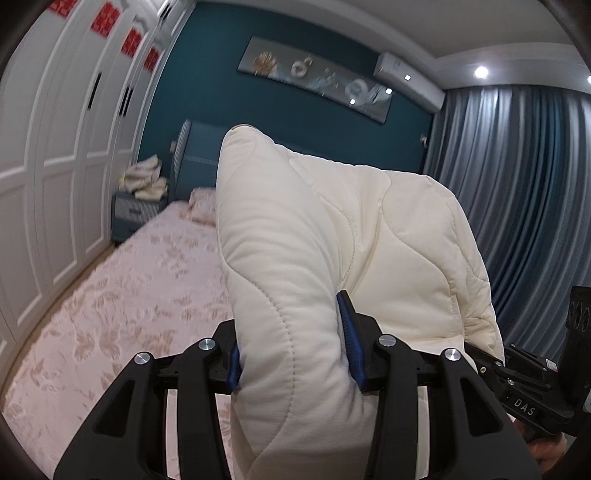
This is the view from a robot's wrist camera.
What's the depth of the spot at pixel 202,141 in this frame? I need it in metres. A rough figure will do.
1.5 metres or so.
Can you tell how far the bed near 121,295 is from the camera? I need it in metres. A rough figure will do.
It's about 0.5 metres away.
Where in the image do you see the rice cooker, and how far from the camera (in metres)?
No rice cooker in view, so I can't say.
